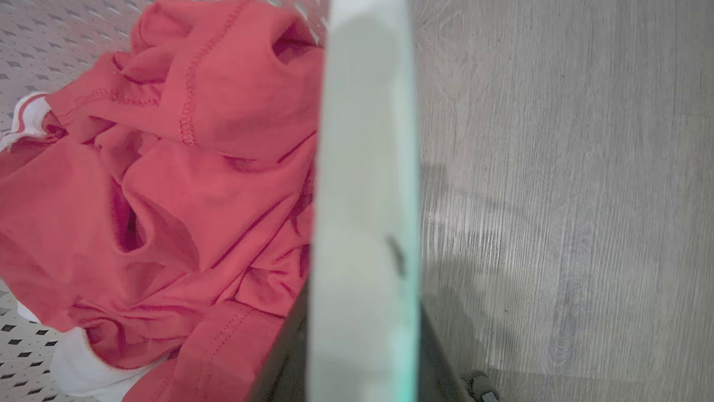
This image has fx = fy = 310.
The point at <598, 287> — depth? Close to 334 mm.
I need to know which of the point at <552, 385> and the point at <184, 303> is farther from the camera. That's the point at <552, 385>.
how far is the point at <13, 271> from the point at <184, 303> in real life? Looks like 101 mm.
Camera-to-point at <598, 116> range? Somewhere near 334 mm.
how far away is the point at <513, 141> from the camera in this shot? 344 mm from the camera.
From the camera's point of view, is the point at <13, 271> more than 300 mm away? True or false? False.
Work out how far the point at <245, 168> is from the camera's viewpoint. 134 mm or so.
